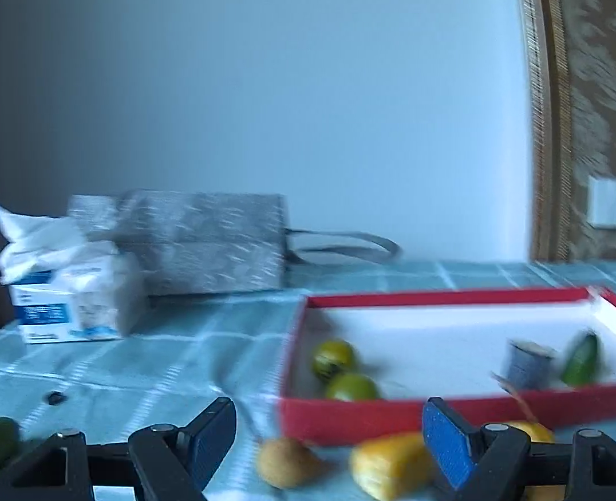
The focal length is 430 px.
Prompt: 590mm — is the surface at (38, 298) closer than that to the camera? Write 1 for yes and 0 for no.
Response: 1

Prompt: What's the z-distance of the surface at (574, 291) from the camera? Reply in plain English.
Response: Estimated at 386mm.

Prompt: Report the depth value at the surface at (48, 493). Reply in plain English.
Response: 60mm, roughly.

